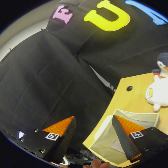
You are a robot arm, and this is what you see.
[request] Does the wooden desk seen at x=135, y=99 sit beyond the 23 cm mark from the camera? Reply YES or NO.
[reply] YES
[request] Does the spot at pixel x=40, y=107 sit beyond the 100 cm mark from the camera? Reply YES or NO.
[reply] NO
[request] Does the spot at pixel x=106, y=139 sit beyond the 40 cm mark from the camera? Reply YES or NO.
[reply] NO
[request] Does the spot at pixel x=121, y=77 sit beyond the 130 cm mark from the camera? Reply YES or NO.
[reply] NO
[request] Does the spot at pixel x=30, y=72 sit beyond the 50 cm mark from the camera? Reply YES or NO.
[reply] YES
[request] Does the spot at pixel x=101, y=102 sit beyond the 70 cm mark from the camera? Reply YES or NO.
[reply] YES
